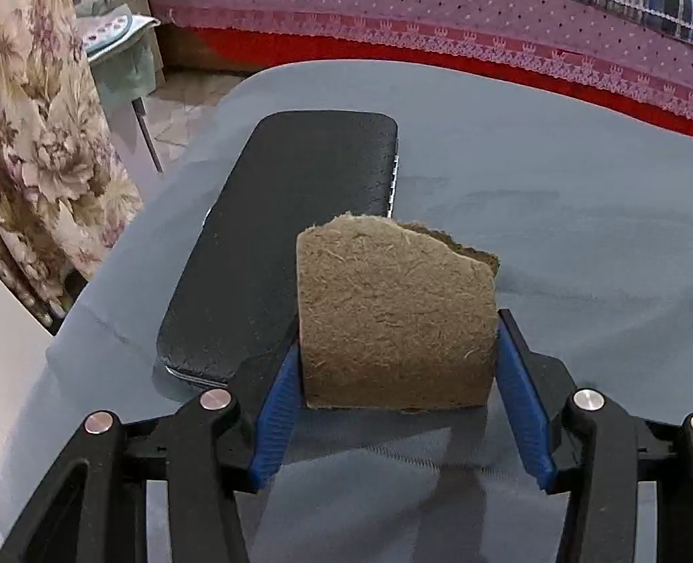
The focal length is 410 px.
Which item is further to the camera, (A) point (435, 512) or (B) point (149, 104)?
(B) point (149, 104)

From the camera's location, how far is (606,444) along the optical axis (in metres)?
0.058

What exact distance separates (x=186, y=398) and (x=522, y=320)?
0.129 metres

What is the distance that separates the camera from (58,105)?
458mm

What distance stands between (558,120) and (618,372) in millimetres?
169

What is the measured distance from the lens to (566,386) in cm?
7.8

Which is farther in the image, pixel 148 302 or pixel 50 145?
pixel 50 145

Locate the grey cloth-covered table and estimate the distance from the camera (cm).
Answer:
(600, 230), 16.5 cm

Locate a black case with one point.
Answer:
(289, 233)

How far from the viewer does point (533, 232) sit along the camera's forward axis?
0.560ft

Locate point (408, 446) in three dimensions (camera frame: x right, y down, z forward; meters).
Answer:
(0.018, 0.052, 0.121)

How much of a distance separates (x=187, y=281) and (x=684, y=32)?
1.062 meters

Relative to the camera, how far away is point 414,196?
192 millimetres

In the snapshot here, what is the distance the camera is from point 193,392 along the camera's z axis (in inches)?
5.72

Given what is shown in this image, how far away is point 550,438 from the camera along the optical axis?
6.6cm

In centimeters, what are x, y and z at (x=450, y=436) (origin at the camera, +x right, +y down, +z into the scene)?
(3.2, 5.1, 12.3)

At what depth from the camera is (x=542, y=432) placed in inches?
2.66

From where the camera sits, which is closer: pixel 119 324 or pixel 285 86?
pixel 119 324

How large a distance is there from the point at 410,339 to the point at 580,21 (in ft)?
3.189
